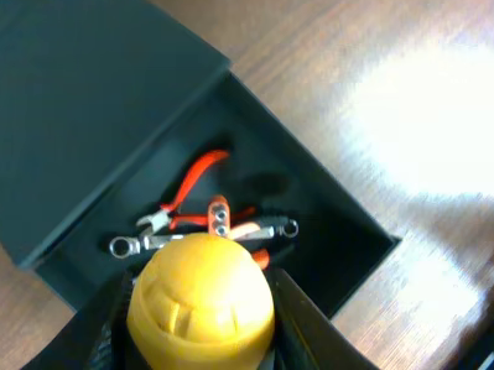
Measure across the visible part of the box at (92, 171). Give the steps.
True size ≈ 19.7 cm
Endpoints: (8, 251), (219, 53)
Apparent size = √((219 - 8)² + (251 - 53)²) = 289 px
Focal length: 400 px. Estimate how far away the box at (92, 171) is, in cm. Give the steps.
Depth = focal length · true size / apparent size = 400 · 19.7 / 289 = 27.3 cm
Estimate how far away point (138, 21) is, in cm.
31.3
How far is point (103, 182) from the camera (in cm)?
26.9
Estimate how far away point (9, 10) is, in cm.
34.7
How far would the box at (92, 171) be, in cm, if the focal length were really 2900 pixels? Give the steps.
Depth = focal length · true size / apparent size = 2900 · 19.7 / 289 = 197.7 cm
